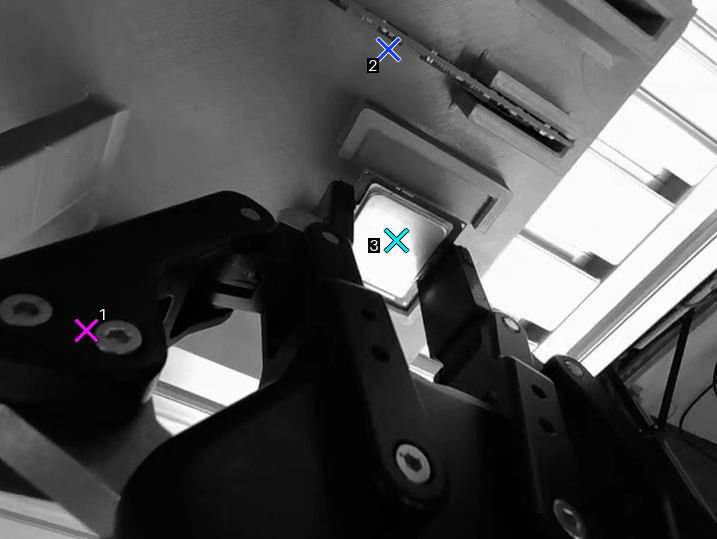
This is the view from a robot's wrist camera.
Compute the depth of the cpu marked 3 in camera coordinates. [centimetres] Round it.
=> Around 15 cm
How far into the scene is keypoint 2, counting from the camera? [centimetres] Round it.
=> Around 14 cm
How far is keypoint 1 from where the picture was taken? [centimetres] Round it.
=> Around 7 cm
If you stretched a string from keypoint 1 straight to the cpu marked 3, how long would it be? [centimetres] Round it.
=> Around 10 cm
